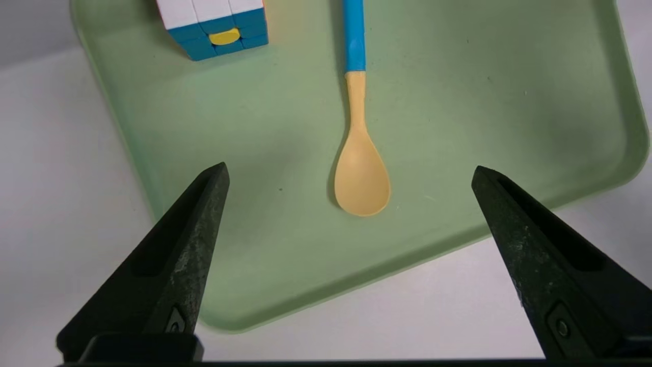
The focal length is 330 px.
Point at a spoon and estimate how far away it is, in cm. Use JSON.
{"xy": [363, 190], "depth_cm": 23.9}
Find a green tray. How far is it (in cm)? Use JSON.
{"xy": [501, 87], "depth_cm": 25.6}
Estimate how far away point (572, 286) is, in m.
0.072
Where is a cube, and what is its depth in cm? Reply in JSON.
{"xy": [216, 27], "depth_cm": 18.9}
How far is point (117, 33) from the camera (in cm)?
22.3
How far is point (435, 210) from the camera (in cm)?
25.3
